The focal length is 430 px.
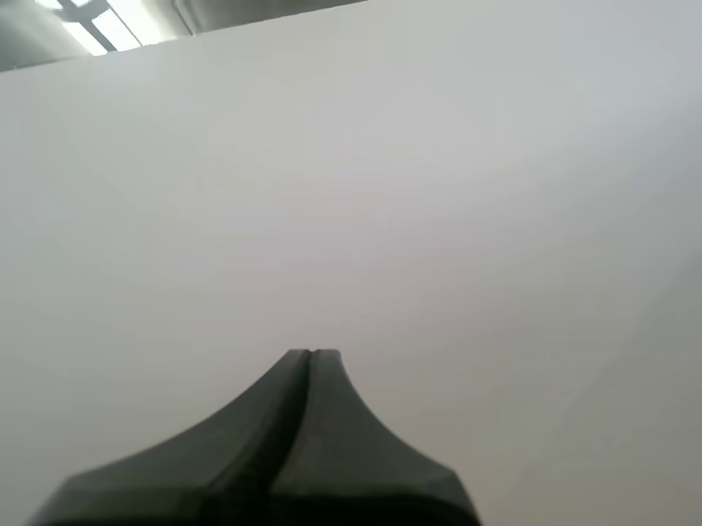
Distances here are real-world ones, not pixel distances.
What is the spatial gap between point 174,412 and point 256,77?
37.1 cm

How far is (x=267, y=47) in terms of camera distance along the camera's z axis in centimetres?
46.3

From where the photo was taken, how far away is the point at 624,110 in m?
0.485

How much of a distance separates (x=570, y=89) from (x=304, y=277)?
0.368m

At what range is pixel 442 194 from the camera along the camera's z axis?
0.470 m

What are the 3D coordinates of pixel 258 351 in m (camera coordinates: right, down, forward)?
(-0.108, 0.096, 0.457)

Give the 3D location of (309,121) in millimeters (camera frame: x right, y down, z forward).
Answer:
(-53, -153, 463)

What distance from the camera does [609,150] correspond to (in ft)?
1.587

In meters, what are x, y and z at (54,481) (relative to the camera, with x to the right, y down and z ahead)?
(-0.319, 0.231, 0.443)

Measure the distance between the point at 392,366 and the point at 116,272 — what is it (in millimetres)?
308

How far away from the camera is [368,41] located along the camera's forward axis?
0.470 metres

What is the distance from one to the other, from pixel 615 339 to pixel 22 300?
0.644 metres

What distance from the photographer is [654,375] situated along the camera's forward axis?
487 mm

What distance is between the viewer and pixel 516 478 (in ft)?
1.570

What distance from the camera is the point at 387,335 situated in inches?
18.41

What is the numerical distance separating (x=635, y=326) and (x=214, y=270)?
0.477 metres

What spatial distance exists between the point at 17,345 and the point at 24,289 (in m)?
0.058

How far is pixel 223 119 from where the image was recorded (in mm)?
457
